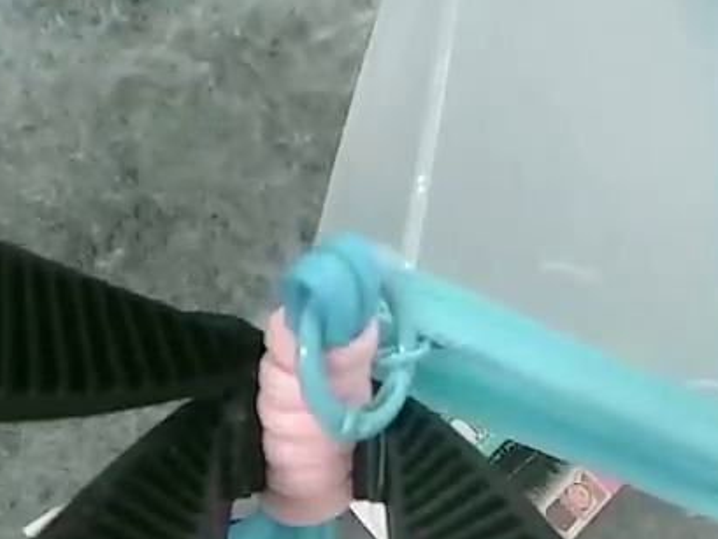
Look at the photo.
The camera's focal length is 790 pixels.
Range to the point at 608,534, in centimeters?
Looks like 26.1 centimeters.
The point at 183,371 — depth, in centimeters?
Roughly 10.9 centimeters.
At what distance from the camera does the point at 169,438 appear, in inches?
About 4.4 inches.
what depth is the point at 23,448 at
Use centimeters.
The depth is 23.1 centimeters.
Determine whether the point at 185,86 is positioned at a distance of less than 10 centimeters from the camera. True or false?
False
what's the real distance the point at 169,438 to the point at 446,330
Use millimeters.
roughly 55 millimeters
